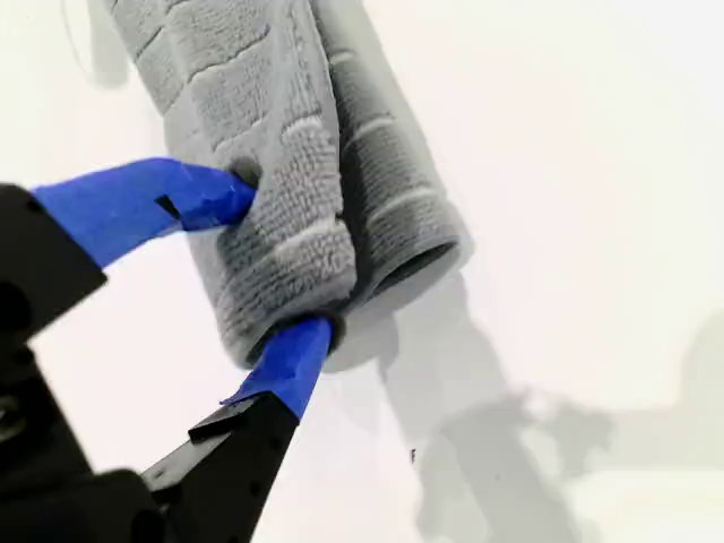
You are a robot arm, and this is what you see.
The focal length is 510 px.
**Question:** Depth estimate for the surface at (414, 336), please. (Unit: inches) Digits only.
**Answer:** 7

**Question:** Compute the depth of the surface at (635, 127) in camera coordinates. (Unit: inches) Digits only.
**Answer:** 5

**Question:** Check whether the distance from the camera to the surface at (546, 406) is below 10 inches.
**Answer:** Yes

